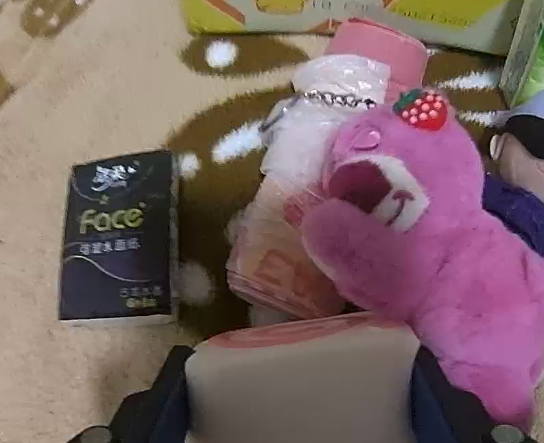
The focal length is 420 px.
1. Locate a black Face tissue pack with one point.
[120, 237]
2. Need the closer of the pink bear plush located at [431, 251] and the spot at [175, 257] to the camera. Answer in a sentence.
Looking at the pink bear plush located at [431, 251] and the spot at [175, 257], the camera sits closer to the pink bear plush located at [431, 251].
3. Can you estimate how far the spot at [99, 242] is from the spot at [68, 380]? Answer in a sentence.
In the real scene, the spot at [68, 380] and the spot at [99, 242] are separated by 5.9 cm, point to point.
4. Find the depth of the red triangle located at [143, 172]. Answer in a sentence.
This photo doesn't show any red triangle.
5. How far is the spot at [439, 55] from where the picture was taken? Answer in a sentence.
The spot at [439, 55] has a depth from the camera of 20.2 cm.
